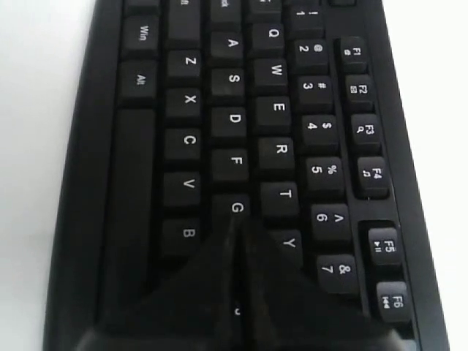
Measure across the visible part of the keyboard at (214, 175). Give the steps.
Real size ≈ 14.4 cm
Opposite edges: (63, 175), (414, 175)
Size in the image = 414 - 63 = 351 px
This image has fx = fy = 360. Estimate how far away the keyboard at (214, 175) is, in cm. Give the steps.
Depth = focal length * real size / size in the image = 360 * 14.4 / 351 = 14.8 cm
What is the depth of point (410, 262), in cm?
13.7
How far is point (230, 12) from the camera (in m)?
0.168
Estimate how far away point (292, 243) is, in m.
0.135
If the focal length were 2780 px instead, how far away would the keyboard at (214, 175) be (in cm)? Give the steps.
Depth = focal length * real size / size in the image = 2780 * 14.4 / 351 = 114.1 cm
